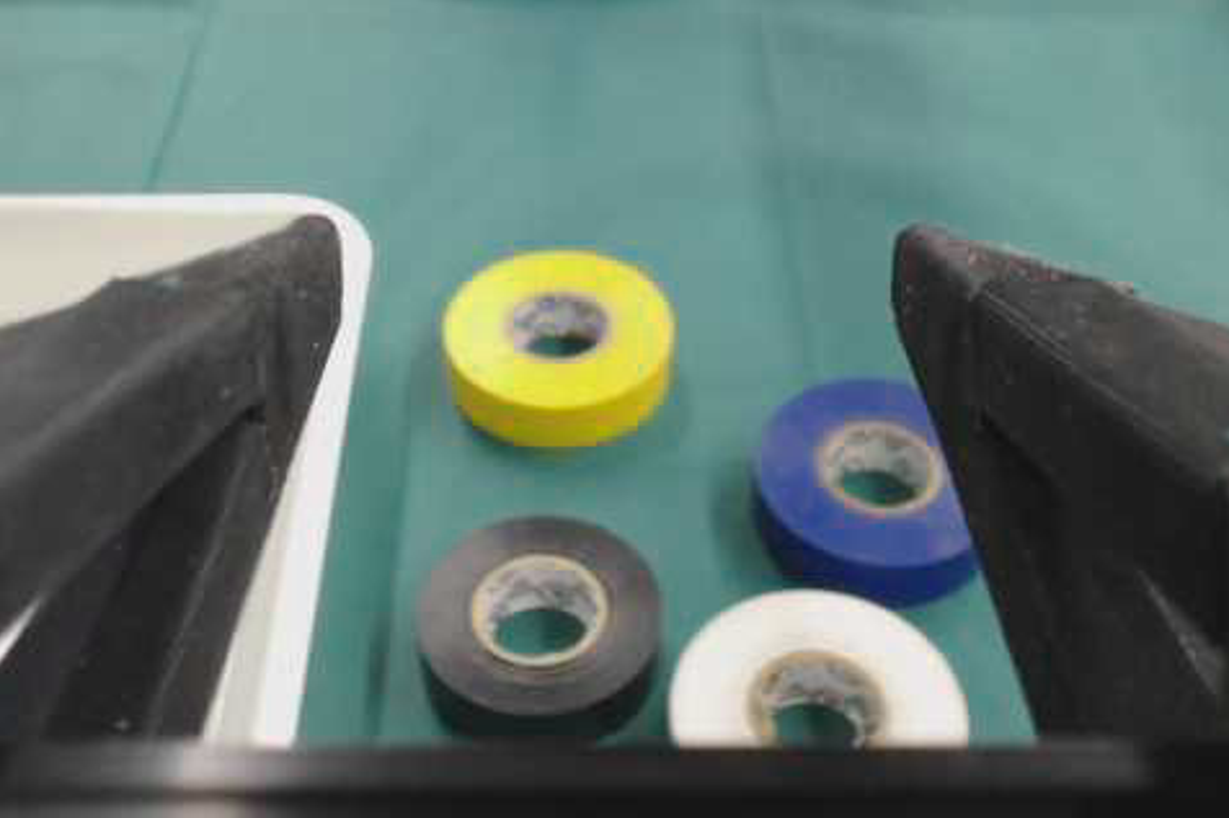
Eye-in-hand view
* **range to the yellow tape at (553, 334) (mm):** 563
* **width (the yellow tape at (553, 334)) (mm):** 73
